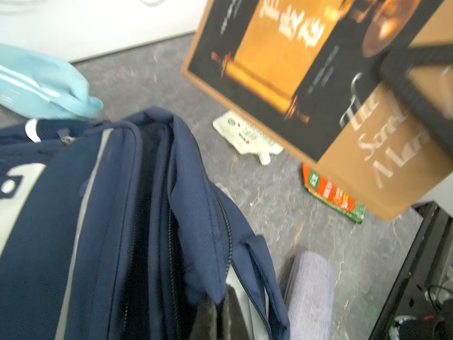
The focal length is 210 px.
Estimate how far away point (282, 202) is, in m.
0.401
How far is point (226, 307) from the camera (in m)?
0.078
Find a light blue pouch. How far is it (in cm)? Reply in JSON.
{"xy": [25, 79], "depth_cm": 36.5}
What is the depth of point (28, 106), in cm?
35.8
